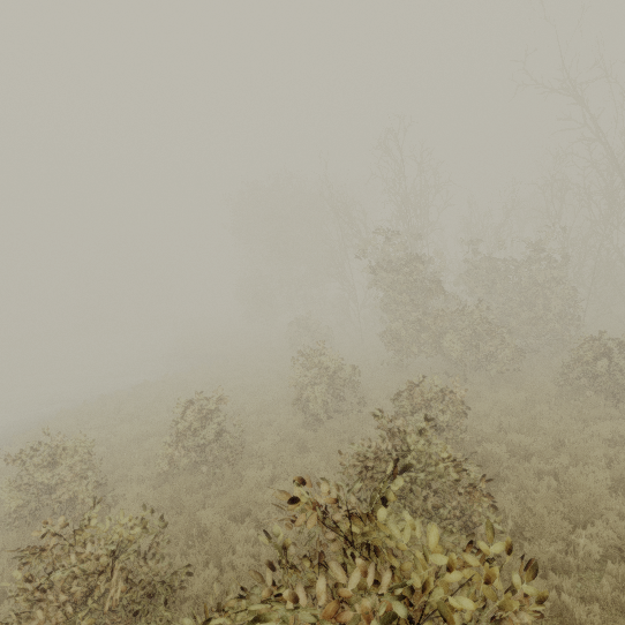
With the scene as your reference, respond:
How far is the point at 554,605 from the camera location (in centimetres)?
478

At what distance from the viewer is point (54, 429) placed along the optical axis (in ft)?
48.5

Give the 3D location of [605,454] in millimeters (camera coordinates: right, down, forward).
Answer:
(6513, 3173, 7971)

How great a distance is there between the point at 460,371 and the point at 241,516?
9583mm

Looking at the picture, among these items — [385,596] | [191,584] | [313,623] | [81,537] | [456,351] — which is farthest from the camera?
[456,351]

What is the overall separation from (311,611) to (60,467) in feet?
26.7

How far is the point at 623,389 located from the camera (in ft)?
33.2

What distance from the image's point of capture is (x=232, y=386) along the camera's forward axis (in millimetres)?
17087

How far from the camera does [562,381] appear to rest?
467 inches

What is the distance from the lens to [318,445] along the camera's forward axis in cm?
995

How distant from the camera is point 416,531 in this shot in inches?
97.1

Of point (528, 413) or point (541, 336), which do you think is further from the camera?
point (541, 336)

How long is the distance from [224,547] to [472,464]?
172 inches

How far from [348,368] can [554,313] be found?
9.57m

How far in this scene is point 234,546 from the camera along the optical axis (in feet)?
21.6

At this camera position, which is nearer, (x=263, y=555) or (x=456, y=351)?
(x=263, y=555)

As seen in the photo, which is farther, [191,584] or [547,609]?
[191,584]

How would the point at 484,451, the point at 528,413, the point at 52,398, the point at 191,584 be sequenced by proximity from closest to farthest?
the point at 191,584, the point at 484,451, the point at 528,413, the point at 52,398

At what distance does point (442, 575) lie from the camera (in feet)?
8.28
